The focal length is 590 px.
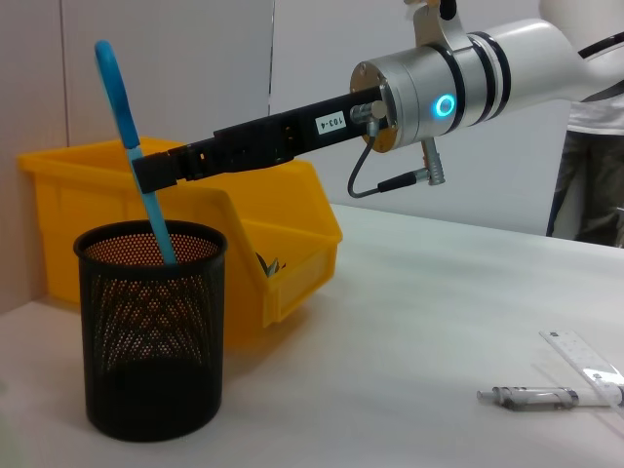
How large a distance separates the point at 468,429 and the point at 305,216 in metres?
0.223

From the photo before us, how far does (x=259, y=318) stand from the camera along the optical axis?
1.314 feet

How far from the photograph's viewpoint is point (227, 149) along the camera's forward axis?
0.320m

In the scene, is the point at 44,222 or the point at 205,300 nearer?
the point at 205,300

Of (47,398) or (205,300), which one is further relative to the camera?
(47,398)

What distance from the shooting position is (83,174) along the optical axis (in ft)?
1.406

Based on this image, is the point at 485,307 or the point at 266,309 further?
the point at 485,307

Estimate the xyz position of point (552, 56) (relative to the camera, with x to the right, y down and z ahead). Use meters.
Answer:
(0.142, -0.104, 0.345)

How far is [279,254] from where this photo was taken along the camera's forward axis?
0.521 meters

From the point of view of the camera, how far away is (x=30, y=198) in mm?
466

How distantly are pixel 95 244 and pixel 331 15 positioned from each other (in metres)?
0.557

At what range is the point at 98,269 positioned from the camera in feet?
0.980

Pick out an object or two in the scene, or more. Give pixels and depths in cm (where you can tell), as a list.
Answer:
- pen holder (150, 331): 31.1 cm
- scissors (132, 126)

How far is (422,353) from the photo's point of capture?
0.444 meters

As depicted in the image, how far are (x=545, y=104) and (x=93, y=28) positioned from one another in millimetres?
536

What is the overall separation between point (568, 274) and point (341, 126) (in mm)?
414

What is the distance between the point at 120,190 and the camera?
1.378 feet

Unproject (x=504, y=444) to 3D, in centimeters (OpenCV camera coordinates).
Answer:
(11.5, 12.0, 34.7)
